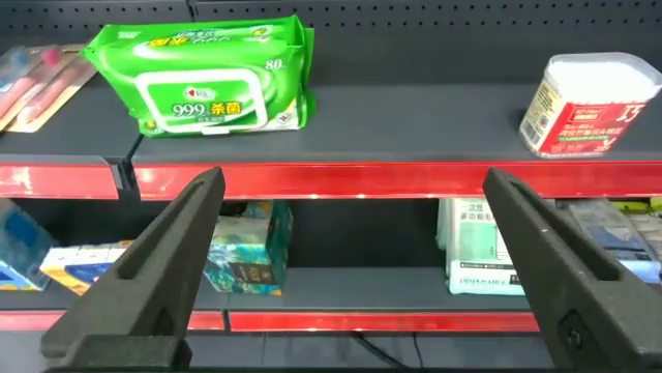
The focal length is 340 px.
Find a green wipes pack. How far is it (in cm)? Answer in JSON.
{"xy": [203, 78], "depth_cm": 31.0}
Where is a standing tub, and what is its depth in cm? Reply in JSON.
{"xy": [591, 104], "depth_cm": 29.1}
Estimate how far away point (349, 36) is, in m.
0.522
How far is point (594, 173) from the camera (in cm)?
34.0
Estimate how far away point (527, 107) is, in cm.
39.8
